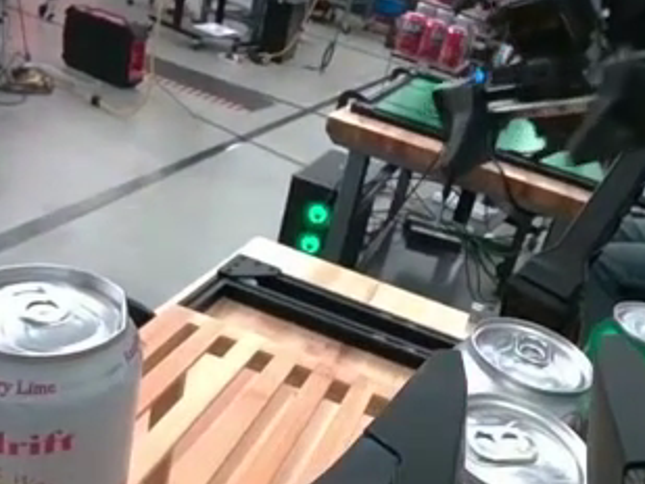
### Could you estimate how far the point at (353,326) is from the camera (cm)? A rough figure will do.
82 centimetres

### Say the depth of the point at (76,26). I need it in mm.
4519 millimetres

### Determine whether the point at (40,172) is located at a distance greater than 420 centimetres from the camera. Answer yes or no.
no

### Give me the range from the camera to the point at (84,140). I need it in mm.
3651 millimetres

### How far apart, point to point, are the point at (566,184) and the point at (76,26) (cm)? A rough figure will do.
374 centimetres

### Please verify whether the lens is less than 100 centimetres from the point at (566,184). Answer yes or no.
no

